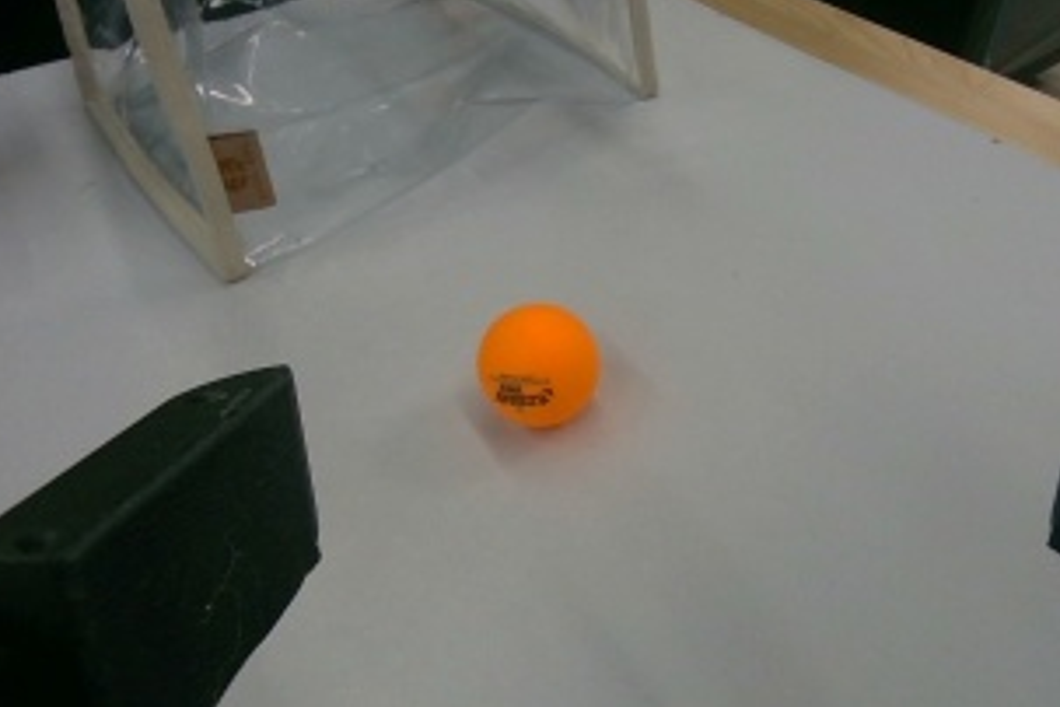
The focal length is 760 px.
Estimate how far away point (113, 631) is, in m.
0.058
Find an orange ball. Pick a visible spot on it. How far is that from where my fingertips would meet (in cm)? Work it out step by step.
Where the fingertips would meet: pixel (688, 450), depth: about 11.2 cm
Orange ball: pixel (540, 351), depth: about 23.4 cm
Ahead = object depth - fingertip depth = 23.4 - 11.2 = 12.2 cm
Right of the fingertips: about -3.6 cm
Down from the fingertips: about -2.3 cm
Total distance = sqrt(ahead^2 + right^2 + down^2) = sqrt(12.2^2 + (-3.6)^2 + (-2.3)^2) = 12.9 cm
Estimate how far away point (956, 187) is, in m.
0.344
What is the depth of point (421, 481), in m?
0.245
